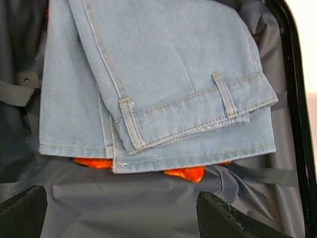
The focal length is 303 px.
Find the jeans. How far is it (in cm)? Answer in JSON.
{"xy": [155, 74], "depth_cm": 34.9}
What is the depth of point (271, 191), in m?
0.440
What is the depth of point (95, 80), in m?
0.336
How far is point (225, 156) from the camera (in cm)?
38.6
